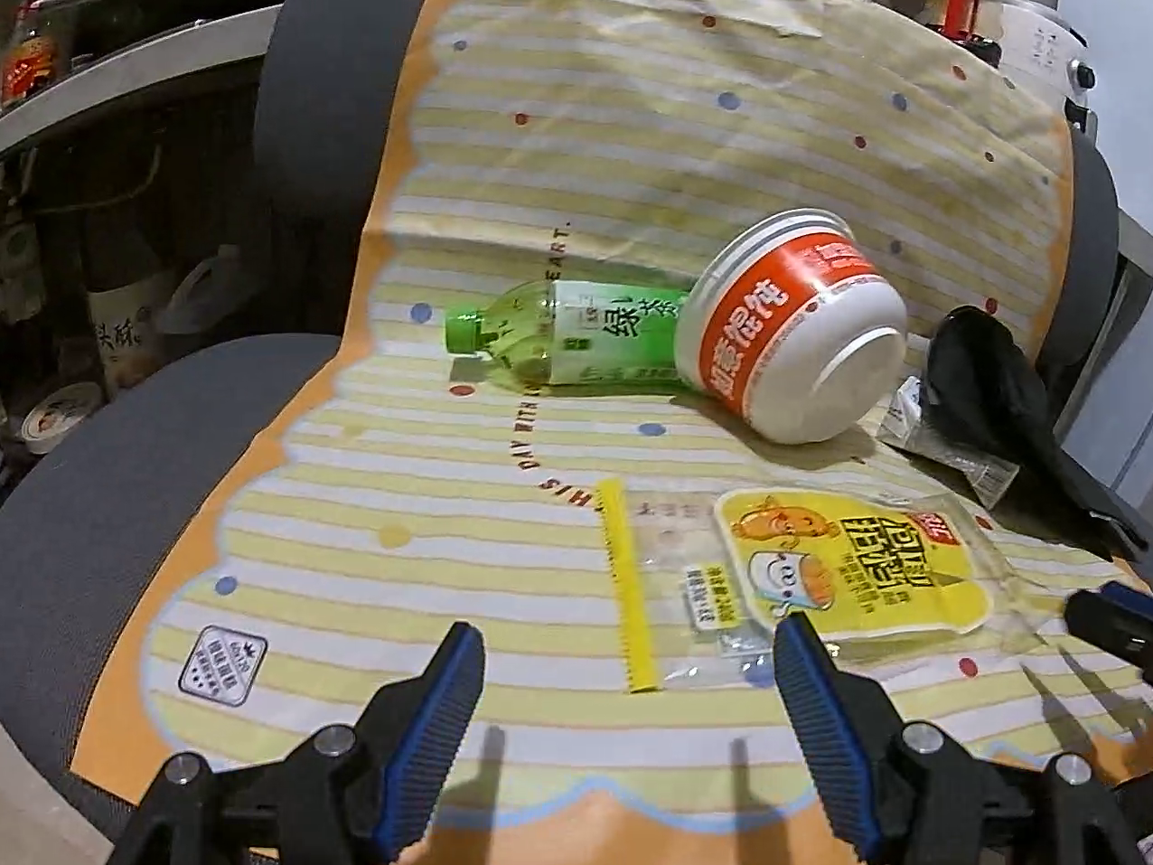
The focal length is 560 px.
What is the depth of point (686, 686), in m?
0.17
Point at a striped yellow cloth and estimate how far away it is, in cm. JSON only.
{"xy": [606, 107], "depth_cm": 31.5}
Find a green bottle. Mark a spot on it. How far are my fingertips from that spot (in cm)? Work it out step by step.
Where the fingertips would meet: pixel (626, 639), depth ≈ 13.1 cm
Green bottle: pixel (550, 331), depth ≈ 30.8 cm
Forward = object depth − fingertip depth = 30.8 − 13.1 = 17.7 cm
Right of the fingertips ≈ -4.4 cm
Down from the fingertips ≈ -12.8 cm
Total distance = √(forward² + right² + down²) = √(17.7² + (-4.4)² + (-12.8)²) = 22.3 cm
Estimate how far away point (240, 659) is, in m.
0.15
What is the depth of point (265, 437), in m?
0.25
